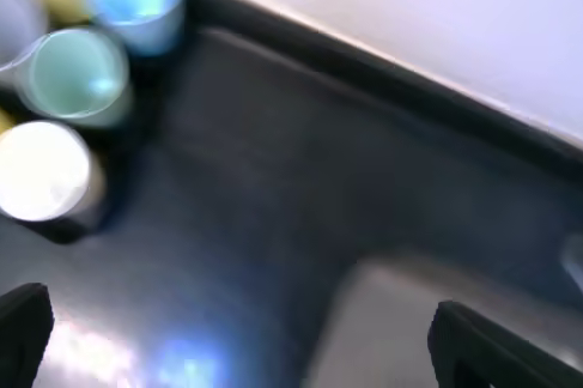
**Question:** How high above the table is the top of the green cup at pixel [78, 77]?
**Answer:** 3.5 inches.

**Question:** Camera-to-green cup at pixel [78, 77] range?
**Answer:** 13.7 inches.

